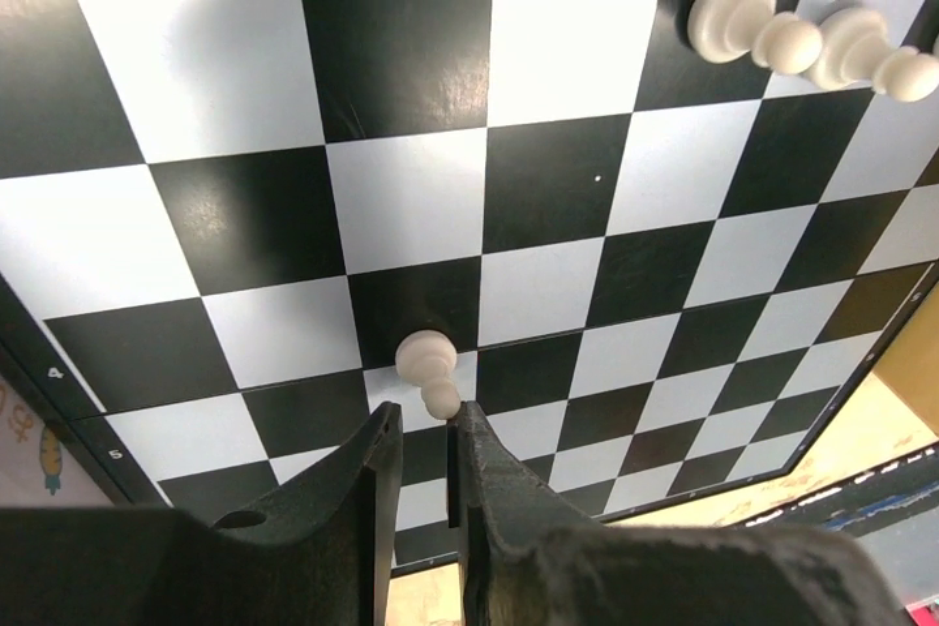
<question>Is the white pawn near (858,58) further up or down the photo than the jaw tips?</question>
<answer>up</answer>
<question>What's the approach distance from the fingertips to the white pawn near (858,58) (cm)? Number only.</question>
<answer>2.9</answer>
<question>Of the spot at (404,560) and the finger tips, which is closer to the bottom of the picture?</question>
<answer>the spot at (404,560)</answer>
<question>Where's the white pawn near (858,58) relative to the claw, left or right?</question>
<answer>right</answer>
